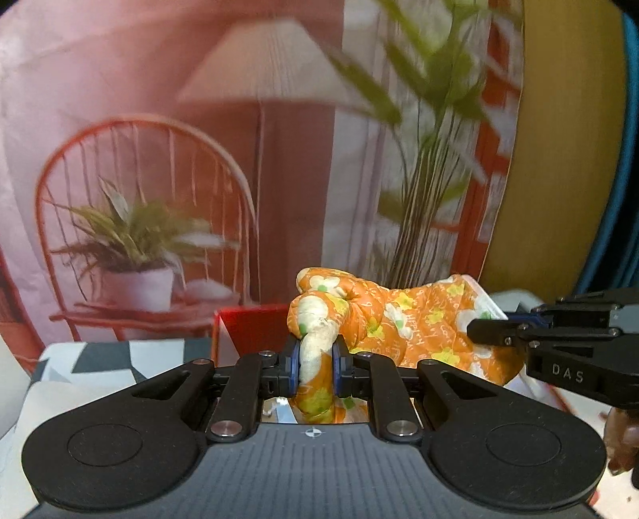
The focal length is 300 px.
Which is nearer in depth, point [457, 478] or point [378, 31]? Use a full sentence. Looking at point [457, 478] and point [378, 31], what sits nearer the lens is point [457, 478].
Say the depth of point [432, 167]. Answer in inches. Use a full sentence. Looking through the camera, point [432, 167] is about 18.6 inches away.
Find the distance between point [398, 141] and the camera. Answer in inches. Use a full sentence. The picture puts point [398, 141] at a depth of 17.4 inches.
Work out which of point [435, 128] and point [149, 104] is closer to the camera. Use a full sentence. In this photo, of point [435, 128] and point [149, 104], the one closer to the camera is point [149, 104].
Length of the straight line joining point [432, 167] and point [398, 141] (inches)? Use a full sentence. Between point [432, 167] and point [398, 141], the distance is 3.2 inches.
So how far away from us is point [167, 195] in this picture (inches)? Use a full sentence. The range from the camera to point [167, 195] is 15.7 inches.
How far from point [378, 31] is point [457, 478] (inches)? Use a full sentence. The distance of point [457, 478] from point [378, 31] is about 19.8 inches.
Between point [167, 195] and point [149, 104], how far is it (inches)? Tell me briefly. Straight-line distance, point [149, 104] to point [167, 195]: 5.6 inches.
